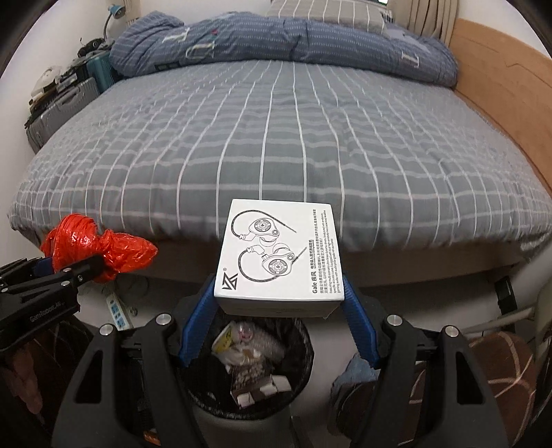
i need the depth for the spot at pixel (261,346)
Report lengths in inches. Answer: Maybe 19.8 inches.
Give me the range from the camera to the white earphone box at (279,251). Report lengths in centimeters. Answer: Its depth is about 11.8 centimeters.
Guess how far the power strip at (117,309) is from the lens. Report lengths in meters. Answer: Looks like 0.569 meters.
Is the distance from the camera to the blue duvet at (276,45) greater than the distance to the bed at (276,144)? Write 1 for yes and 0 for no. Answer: 1
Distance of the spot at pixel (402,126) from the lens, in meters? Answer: Its depth is about 0.346 meters.
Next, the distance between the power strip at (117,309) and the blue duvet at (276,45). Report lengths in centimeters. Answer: I'd say 121.0 centimeters.
